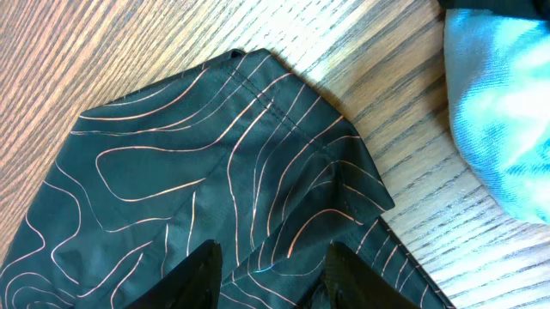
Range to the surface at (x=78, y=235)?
About 193 millimeters.
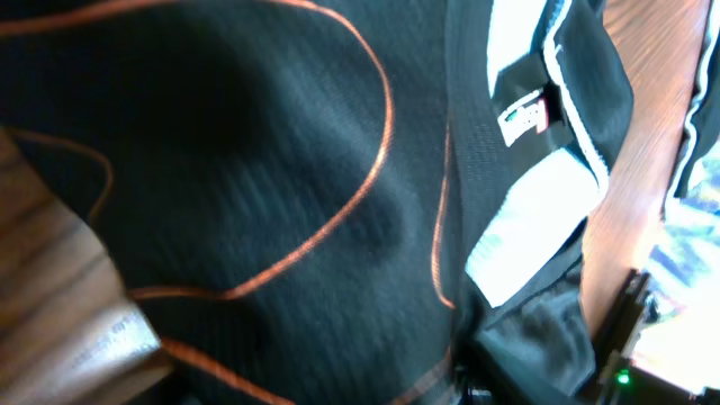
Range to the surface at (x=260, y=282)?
About 70 millimeters.
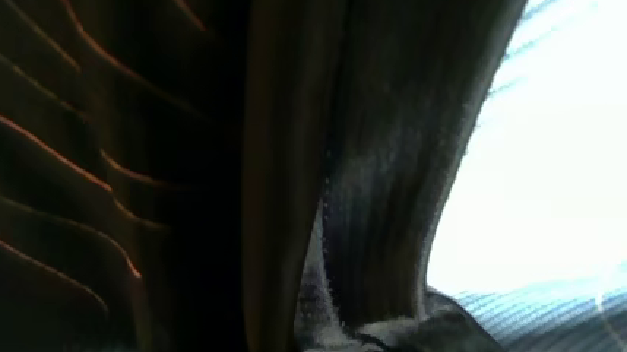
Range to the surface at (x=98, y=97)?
About 72 millimeters.
